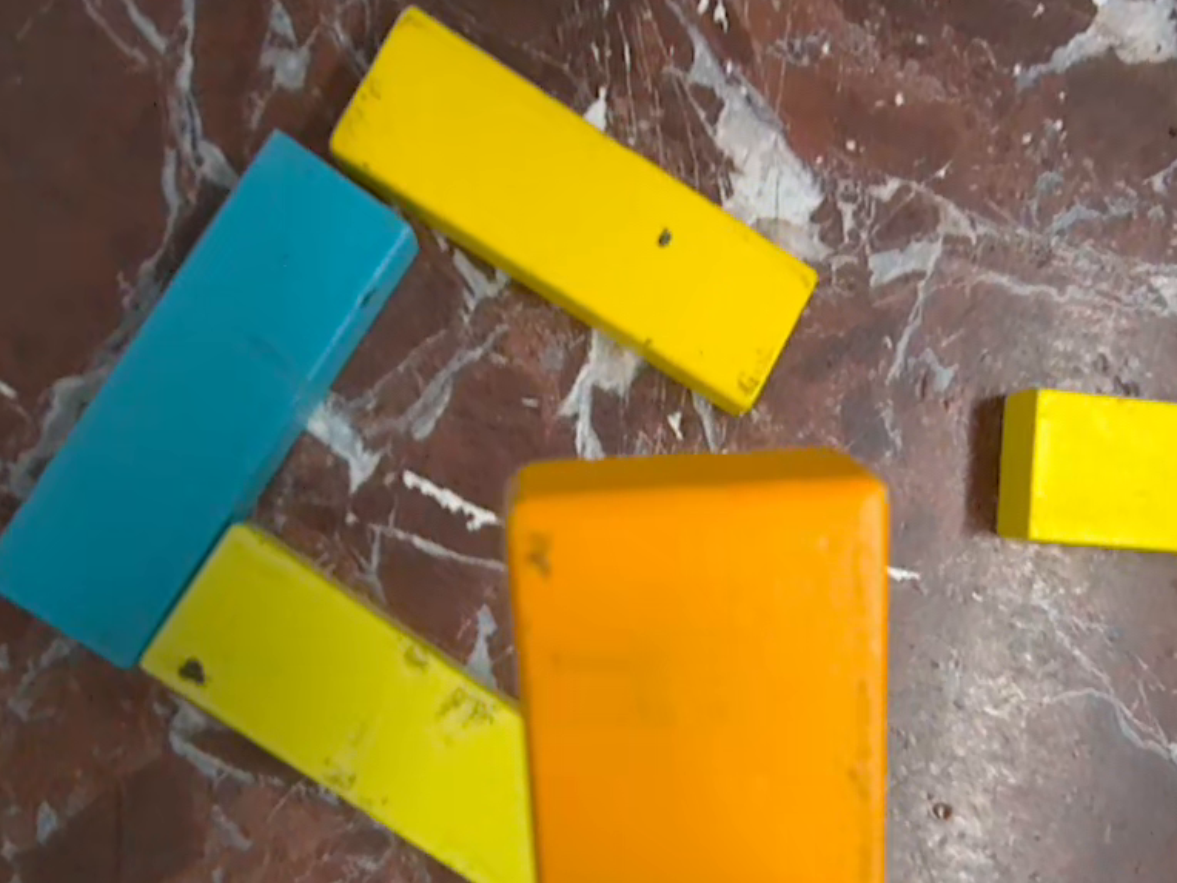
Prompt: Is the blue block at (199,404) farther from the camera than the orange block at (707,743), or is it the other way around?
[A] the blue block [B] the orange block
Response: [A]

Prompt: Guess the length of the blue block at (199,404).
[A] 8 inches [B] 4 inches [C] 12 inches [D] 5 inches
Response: [B]

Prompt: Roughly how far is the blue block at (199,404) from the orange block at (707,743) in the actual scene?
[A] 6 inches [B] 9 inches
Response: [A]

